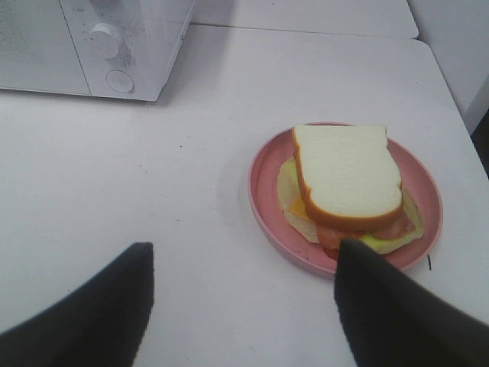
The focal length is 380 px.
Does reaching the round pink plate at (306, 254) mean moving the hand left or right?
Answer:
right
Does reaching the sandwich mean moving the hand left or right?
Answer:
right
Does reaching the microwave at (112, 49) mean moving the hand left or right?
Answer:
left
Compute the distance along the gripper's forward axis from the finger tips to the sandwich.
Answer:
24.9 cm
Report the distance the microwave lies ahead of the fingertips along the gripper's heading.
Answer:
36.9 cm
